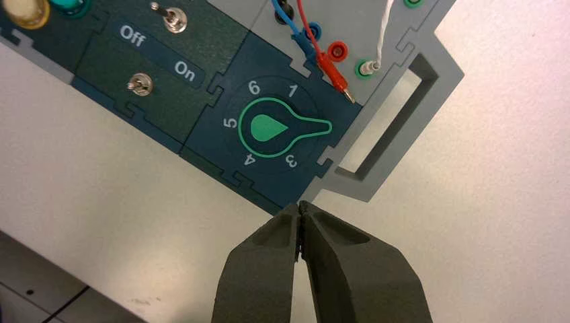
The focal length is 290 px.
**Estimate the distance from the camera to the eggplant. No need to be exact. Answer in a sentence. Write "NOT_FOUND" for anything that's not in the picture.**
NOT_FOUND

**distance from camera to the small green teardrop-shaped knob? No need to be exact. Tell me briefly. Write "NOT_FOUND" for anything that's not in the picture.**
8 inches.

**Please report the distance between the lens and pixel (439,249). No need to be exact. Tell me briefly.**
Depth: 13 inches.

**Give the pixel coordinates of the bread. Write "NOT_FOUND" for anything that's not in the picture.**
NOT_FOUND

